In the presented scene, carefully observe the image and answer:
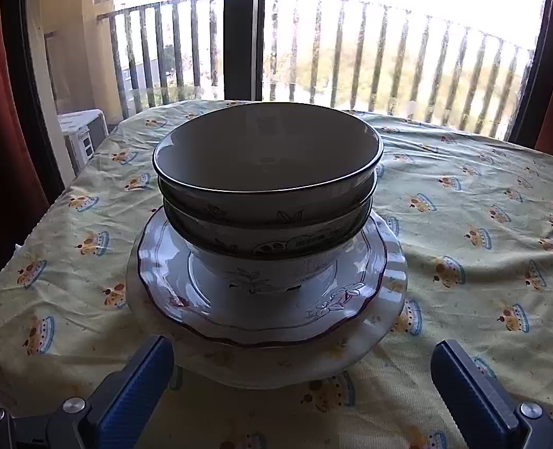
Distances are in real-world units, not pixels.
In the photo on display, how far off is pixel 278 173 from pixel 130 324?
0.158 m

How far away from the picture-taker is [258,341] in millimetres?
164

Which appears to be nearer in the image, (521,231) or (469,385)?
(469,385)

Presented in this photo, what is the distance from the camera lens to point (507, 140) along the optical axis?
0.736 metres

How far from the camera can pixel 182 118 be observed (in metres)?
0.547

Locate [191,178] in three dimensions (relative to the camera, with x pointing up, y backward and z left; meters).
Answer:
(0.028, -0.193, 0.053)

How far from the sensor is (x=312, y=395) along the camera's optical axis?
186 mm

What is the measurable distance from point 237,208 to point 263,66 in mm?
746

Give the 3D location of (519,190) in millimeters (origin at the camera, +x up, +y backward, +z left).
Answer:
(63, -408, -385)

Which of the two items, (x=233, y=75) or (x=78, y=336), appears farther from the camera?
(x=233, y=75)

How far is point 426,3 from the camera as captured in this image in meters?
0.582

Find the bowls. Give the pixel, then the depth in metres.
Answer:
(268, 196), 0.132 metres

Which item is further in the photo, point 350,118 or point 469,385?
point 350,118

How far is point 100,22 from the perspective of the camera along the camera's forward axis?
1.054 m

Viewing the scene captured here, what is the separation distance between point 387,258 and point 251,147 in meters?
0.122

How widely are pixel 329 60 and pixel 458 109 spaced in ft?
1.209

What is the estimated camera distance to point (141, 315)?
0.184 m

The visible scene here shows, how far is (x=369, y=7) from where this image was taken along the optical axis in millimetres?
623
